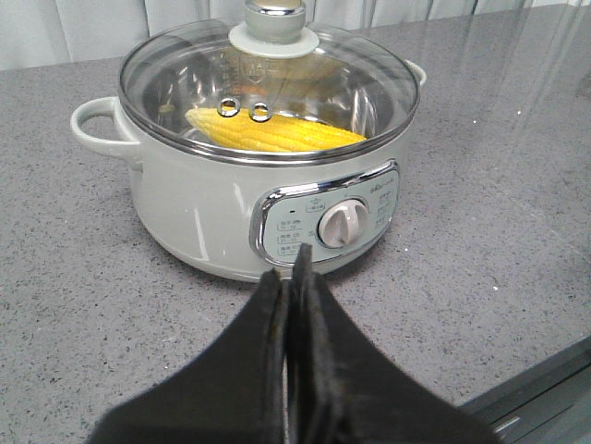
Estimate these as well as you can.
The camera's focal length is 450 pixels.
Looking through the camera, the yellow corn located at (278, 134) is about 0.389 m away.
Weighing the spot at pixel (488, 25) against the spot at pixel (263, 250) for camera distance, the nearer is the spot at pixel (263, 250).
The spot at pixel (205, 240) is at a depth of 0.329 m.
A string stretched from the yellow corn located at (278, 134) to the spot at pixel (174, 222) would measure 0.118 m.
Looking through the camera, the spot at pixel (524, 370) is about 0.334 m away.
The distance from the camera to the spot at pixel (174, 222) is 0.334 m.
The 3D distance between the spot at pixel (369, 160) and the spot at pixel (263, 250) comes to 0.097 m.
